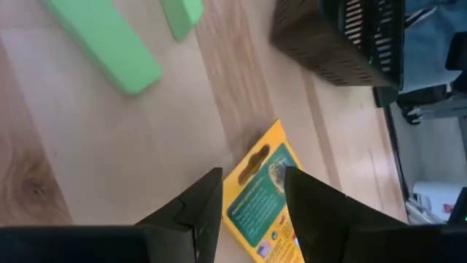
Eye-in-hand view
Which way and how far, on each of its three axes, should the hand travel to reach the pack at [257, 216]?
Looks like 0.4 cm right, 4.0 cm down and 2.1 cm forward.

